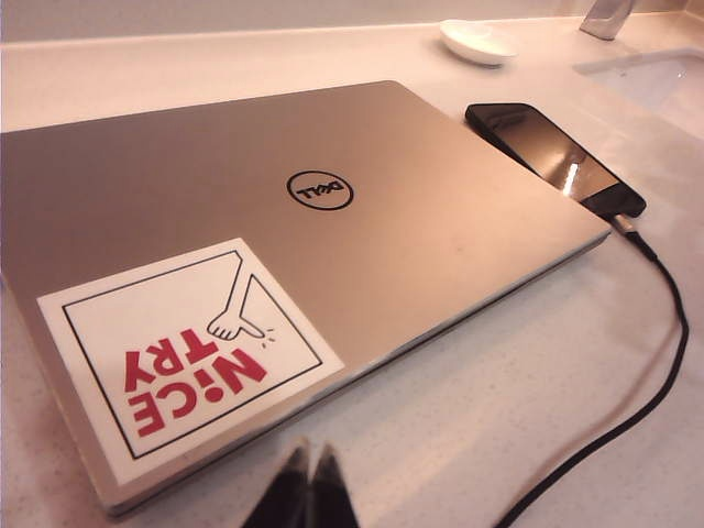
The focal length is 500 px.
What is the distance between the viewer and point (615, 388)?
0.259 metres

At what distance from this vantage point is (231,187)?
282mm

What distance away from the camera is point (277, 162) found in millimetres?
311

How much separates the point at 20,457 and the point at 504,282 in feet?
0.745

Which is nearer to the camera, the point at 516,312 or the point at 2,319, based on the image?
the point at 2,319

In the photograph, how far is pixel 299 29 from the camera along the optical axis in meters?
0.541

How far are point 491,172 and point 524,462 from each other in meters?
0.206

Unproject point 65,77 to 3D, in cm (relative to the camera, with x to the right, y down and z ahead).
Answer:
(-22.0, -14.0, 37.3)

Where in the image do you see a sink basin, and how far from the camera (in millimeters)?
(660, 73), 747 millimeters

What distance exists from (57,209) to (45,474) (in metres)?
0.126

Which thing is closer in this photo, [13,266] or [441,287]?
[13,266]

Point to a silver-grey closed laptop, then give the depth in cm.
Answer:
[275, 252], 25.1 cm

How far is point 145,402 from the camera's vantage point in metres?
0.180

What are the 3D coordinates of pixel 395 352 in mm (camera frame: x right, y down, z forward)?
(15, 39, 223)

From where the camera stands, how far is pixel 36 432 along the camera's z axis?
0.185 m

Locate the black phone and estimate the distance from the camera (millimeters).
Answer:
(556, 158), 417 millimeters

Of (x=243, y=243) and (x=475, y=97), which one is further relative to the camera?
(x=475, y=97)

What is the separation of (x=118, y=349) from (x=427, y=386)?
0.441ft

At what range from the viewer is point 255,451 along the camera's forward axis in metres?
0.196

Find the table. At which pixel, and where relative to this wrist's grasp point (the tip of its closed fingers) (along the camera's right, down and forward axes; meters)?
[461, 418], offset (0.055, 0.032, 0.132)

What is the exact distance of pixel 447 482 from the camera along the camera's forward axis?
0.668 feet

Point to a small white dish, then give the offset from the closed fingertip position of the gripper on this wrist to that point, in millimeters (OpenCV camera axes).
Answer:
[480, 42], offset (155, -311, 520)

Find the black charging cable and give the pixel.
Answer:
[684, 339]
